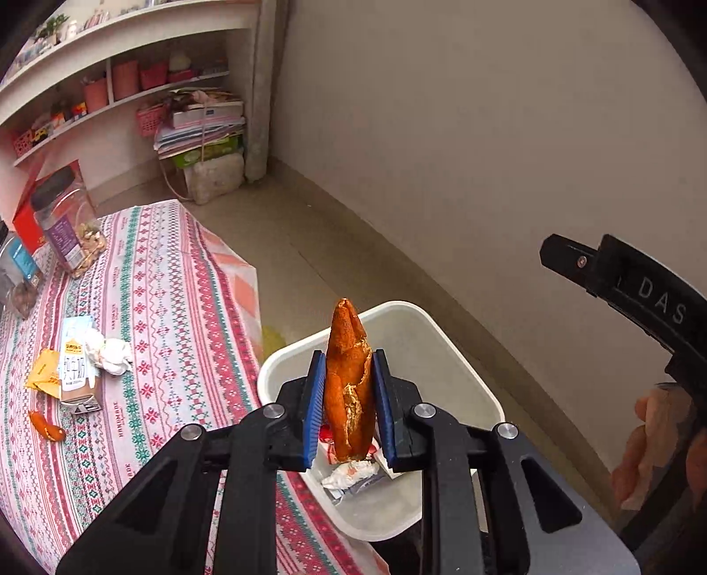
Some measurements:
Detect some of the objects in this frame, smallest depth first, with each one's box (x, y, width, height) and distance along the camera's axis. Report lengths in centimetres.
crumpled white tissue: [321, 460, 58, 30], 34.0 cm
white plastic bin: [257, 301, 247, 240], 35.2 cm
stack of papers: [154, 117, 91, 42], 62.5 cm
pink plastic basket: [137, 104, 29, 33], 64.9 cm
white plastic bag: [184, 152, 60, 53], 77.7 cm

